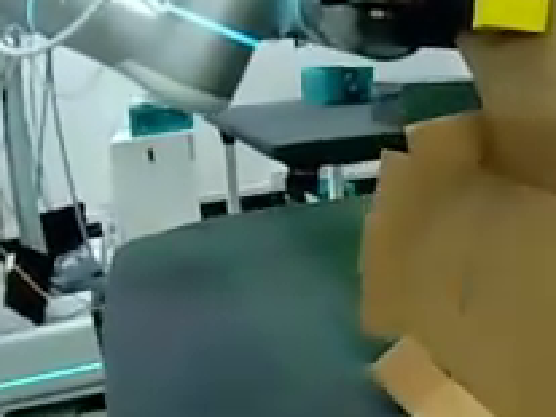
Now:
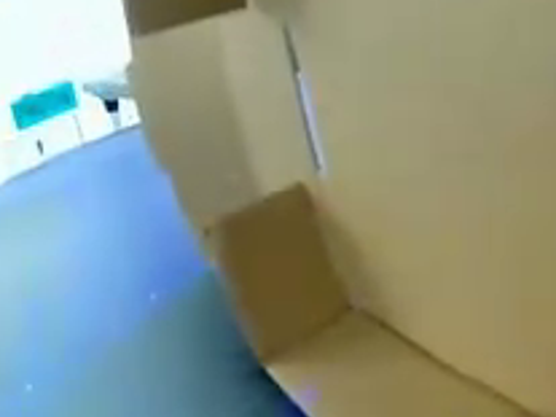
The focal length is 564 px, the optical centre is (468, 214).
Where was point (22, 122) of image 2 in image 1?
[138, 129]
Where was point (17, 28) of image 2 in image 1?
hidden
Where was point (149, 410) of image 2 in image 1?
out of view
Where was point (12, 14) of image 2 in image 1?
hidden
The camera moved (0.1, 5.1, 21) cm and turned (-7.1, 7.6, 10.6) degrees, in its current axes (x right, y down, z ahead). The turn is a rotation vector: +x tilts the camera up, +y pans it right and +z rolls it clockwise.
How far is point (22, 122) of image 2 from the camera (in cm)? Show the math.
Match in image 1: (138, 129)
Lens distortion: too large to triangulate
Depth by eye ≈ 192.5 cm
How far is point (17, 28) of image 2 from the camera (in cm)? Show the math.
Match in image 1: hidden, so can't triangulate
Depth by eye ≈ 177.9 cm
